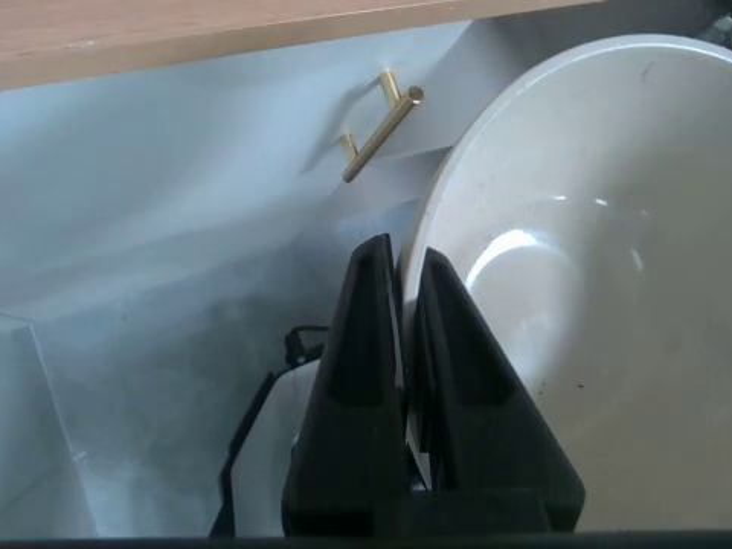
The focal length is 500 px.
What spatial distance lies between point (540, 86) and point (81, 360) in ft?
2.88

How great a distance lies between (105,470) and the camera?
818 millimetres

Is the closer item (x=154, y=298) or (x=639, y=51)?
(x=639, y=51)

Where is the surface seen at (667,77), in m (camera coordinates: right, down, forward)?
(0.088, -0.058, 0.144)

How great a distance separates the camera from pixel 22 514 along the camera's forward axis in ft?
1.90

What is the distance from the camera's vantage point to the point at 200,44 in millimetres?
177

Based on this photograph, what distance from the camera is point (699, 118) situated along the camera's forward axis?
6.10 inches

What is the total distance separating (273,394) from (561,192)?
0.58 meters

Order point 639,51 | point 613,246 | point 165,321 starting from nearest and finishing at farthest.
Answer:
point 639,51
point 613,246
point 165,321

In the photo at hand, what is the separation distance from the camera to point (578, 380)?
0.617 ft

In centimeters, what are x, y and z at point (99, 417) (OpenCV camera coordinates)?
(-44.4, 23.9, 81.8)

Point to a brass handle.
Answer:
[385, 128]

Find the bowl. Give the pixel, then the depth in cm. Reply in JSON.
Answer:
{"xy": [639, 305], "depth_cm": 18.9}

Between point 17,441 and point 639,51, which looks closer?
point 639,51

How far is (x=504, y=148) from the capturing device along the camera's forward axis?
0.15 meters

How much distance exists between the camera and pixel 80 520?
29.53 inches

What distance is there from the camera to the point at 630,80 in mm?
145

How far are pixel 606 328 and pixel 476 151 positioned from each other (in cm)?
9.8

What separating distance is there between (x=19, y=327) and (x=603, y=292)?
0.82m
